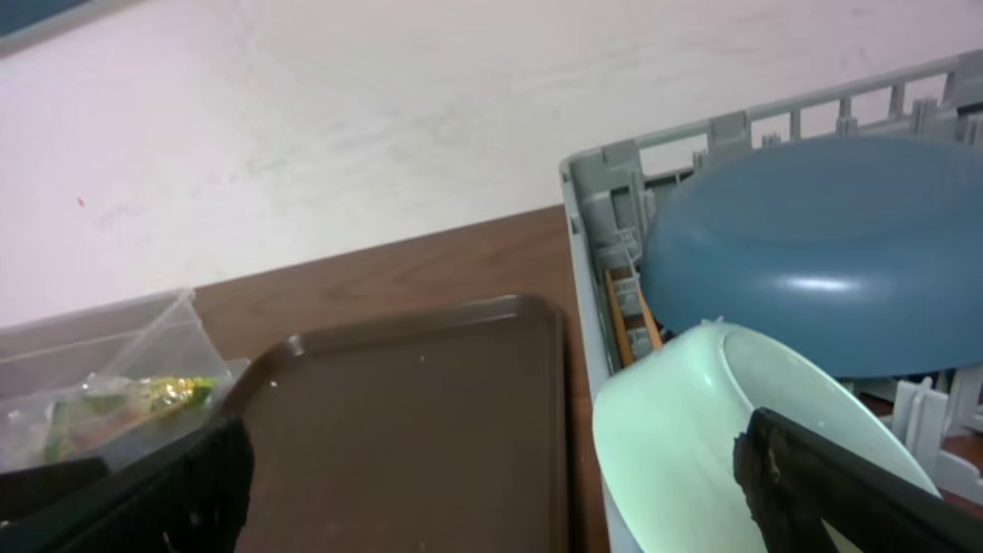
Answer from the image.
What is the separation between the fingertips and the large blue bowl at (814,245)? Answer in centimetres. The large blue bowl sits 21.5 cm from the gripper's fingertips.
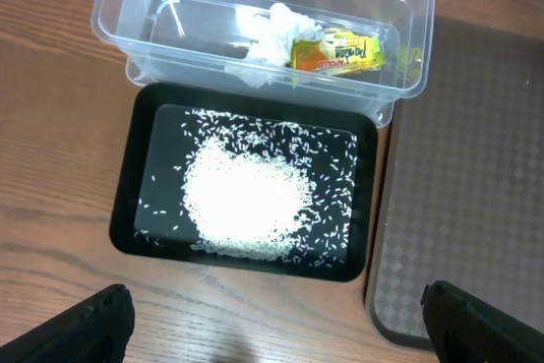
What is the separation between the fingertips and the snack wrapper at (347,54)? Answer in centimetres. The snack wrapper at (347,54) sits 37.4 cm from the gripper's fingertips.
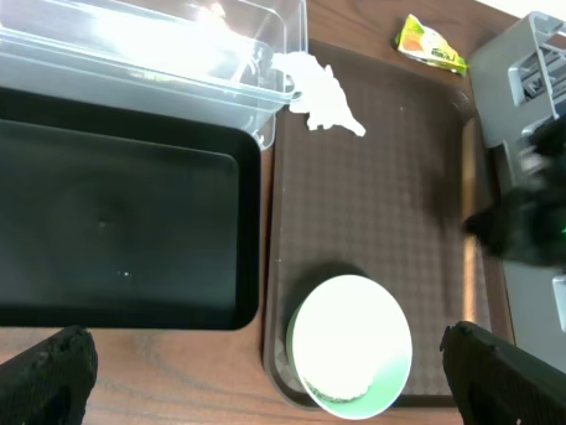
What is the separation between the fingertips and the black tray at (72,219)? Answer in centimetres. The black tray at (72,219) sits 30.5 cm from the gripper's fingertips.
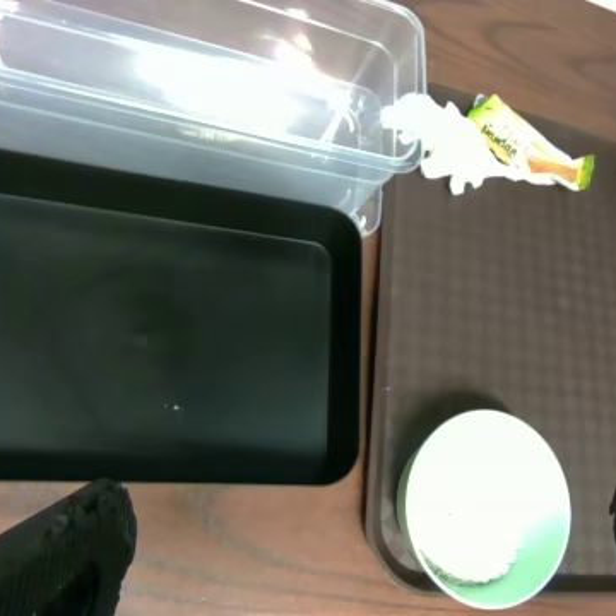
What is the separation between the fingertips and the black tray at (101,332)? Answer in centimetres. The black tray at (101,332) sits 30.5 cm from the gripper's fingertips.
